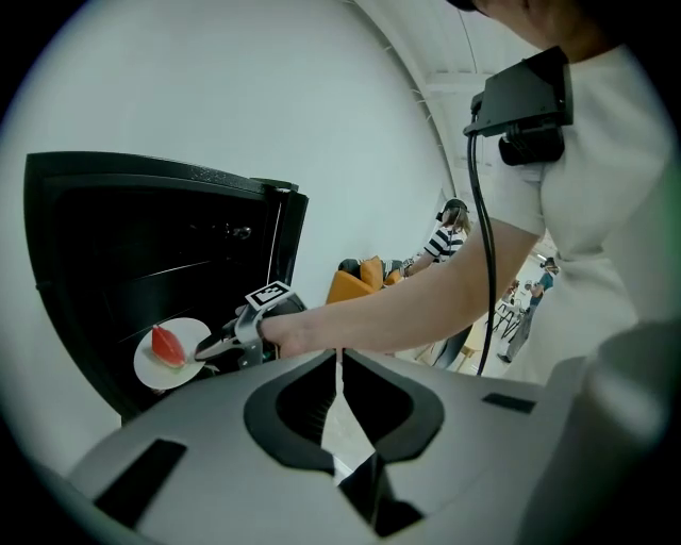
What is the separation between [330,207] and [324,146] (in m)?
0.42

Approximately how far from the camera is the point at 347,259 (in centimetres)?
149.0

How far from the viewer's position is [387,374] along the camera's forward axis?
0.07 metres

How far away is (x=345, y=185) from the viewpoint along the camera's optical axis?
44.05 inches

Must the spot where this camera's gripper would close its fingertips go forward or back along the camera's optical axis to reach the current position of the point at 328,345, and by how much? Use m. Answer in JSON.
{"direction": "forward", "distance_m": 0.067}

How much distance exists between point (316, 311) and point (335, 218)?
1.10 meters

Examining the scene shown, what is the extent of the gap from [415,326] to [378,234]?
1.59 metres

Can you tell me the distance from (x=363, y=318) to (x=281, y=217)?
9.37 inches

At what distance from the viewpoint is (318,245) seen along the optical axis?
121.6cm

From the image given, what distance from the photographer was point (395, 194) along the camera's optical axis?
61.37 inches

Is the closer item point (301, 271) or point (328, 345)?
point (328, 345)

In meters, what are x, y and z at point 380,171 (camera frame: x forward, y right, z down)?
(1.280, 0.353, -0.887)

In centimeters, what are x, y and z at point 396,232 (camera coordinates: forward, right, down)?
(190.0, 68.7, -47.9)

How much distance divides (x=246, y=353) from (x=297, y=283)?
1.09 m

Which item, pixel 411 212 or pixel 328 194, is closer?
pixel 328 194

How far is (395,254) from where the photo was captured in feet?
7.05

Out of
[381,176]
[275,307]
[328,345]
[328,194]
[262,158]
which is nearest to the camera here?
[328,345]

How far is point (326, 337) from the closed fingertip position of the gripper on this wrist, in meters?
0.08

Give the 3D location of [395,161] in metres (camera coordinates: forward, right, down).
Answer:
(1.332, 0.525, -1.063)

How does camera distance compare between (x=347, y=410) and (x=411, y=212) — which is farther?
(x=411, y=212)

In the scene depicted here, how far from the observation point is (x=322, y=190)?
1.02 m

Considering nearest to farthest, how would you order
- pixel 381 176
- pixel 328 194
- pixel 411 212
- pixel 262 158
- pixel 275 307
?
pixel 275 307 < pixel 262 158 < pixel 328 194 < pixel 381 176 < pixel 411 212

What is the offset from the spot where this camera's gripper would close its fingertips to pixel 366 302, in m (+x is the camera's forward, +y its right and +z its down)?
(0.089, 0.025, -0.013)

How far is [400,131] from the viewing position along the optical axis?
3.888 feet

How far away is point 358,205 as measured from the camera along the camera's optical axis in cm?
129.8

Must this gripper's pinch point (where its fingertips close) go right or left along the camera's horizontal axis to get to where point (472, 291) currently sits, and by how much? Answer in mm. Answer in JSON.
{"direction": "right", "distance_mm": 161}

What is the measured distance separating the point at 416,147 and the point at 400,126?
0.40 metres
